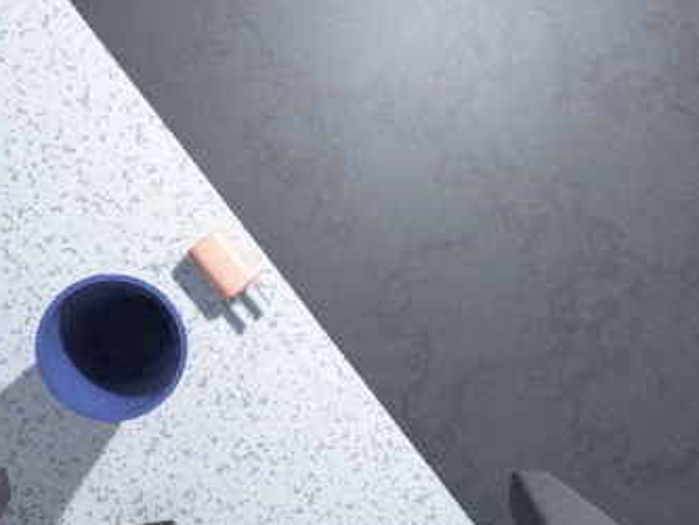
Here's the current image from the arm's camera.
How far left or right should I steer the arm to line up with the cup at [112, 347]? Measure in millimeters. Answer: 116 millimeters to the left to line up with the cup at [112, 347].
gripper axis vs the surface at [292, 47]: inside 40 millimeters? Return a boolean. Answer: True
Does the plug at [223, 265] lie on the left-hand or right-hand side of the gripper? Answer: Left, no doubt.
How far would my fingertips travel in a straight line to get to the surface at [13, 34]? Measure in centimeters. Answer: roughly 40.3 centimeters
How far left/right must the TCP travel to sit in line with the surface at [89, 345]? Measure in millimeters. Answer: About 122 millimeters to the left.
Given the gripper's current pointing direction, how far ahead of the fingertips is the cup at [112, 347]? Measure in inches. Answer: It's 11.7 inches.
